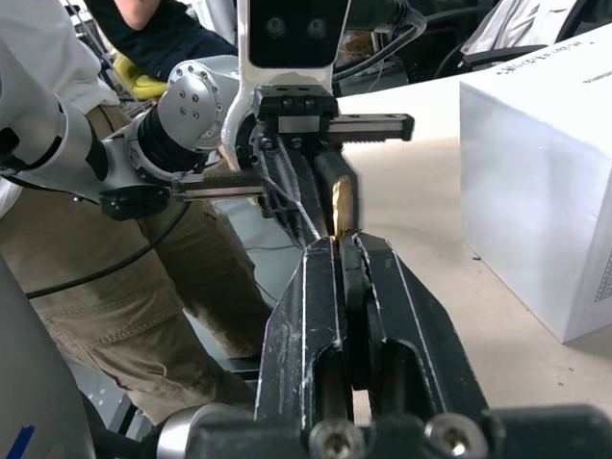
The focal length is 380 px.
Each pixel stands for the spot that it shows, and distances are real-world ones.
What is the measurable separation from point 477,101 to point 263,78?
0.15m

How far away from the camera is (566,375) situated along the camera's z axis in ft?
0.75

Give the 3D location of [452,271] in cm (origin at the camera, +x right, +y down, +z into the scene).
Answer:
(11.8, 3.4, 30.5)

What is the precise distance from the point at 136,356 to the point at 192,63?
47.0cm

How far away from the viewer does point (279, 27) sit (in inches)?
6.18

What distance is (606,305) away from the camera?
0.22m

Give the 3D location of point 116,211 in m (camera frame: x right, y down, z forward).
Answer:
(-0.162, -0.016, 0.320)

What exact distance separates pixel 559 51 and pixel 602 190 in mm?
135

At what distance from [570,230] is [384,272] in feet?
0.58

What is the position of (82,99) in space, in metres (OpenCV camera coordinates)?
(-0.272, -0.158, 0.451)

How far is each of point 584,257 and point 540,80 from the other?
0.11m

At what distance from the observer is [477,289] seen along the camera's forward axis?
0.940ft

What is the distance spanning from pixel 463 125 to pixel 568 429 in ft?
0.83

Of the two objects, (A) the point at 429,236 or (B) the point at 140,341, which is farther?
(B) the point at 140,341

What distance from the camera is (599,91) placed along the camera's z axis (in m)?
0.20

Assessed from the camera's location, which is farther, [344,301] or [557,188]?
[557,188]

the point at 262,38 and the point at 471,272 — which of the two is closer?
the point at 262,38

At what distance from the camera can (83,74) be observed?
45.6 cm

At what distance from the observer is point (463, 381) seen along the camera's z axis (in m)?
0.06

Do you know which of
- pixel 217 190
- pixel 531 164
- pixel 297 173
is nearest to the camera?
pixel 297 173

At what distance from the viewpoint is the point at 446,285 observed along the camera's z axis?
297mm

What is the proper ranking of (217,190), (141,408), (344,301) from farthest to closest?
(141,408) → (217,190) → (344,301)

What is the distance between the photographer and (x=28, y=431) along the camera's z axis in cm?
19.5
